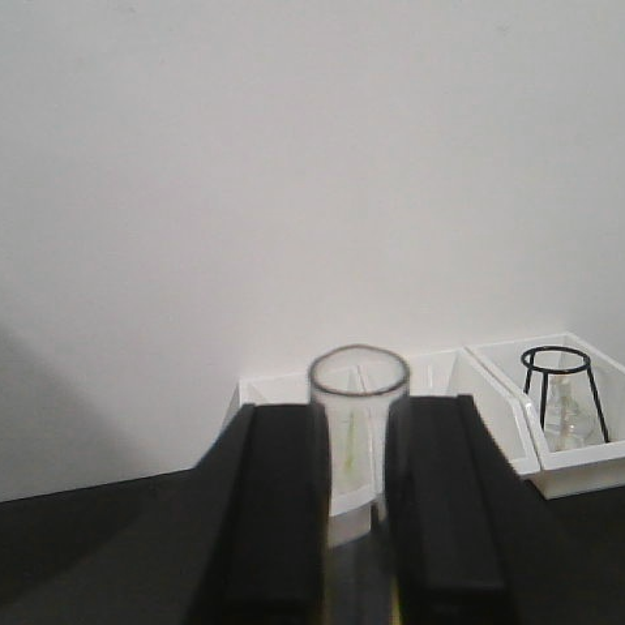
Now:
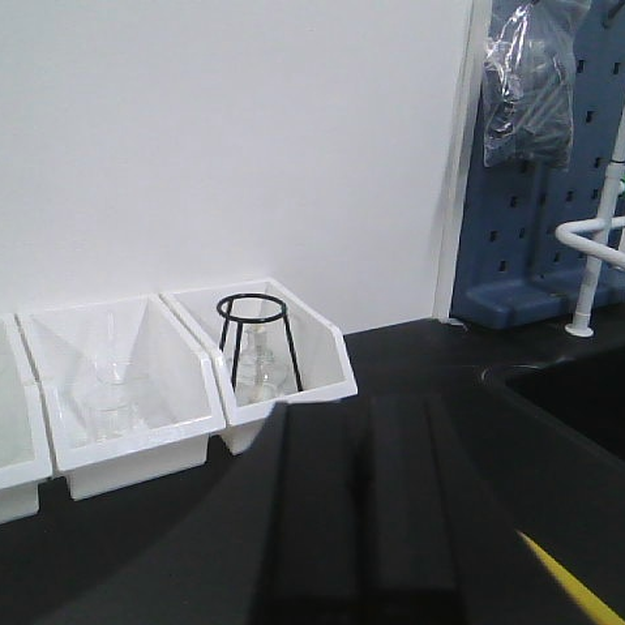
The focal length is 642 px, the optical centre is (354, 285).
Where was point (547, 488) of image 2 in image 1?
out of view
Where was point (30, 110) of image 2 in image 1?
[366, 200]
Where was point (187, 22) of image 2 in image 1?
[486, 109]
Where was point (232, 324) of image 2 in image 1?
[537, 375]
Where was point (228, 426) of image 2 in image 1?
[542, 469]
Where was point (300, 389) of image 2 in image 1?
[607, 440]
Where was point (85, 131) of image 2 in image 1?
[405, 211]
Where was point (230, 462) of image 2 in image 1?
[544, 506]
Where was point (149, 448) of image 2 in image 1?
hidden
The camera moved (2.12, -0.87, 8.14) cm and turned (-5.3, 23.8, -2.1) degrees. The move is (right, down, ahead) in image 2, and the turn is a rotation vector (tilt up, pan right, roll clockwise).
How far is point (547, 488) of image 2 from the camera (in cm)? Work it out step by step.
Match in image 1: out of view, so can't triangulate
Depth ~ 68.2 cm
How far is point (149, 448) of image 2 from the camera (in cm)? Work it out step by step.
Match in image 1: hidden, so can't triangulate
Depth ~ 59.9 cm
